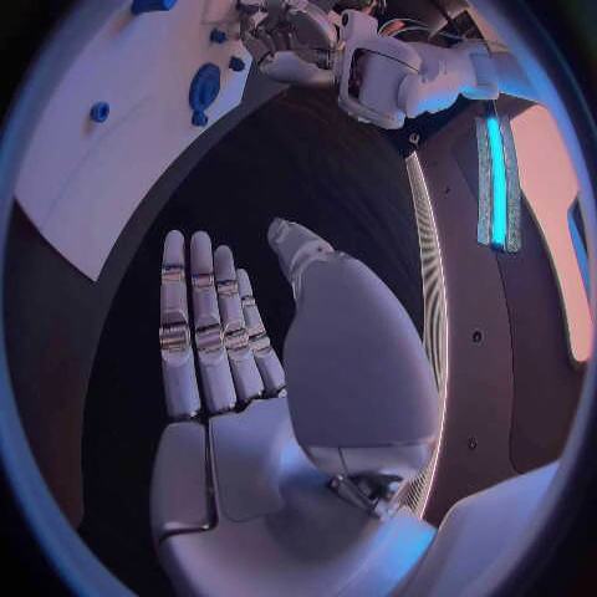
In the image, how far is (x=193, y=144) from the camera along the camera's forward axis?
213 mm

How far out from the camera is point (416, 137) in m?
1.674

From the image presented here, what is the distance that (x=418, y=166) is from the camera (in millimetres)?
1799

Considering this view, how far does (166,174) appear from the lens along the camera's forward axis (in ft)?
0.619

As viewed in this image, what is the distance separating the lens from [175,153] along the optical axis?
0.601 ft

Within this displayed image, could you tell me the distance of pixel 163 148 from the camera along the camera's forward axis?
15.2 cm

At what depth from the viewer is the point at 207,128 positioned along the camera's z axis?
0.221 m

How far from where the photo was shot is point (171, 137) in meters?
0.152
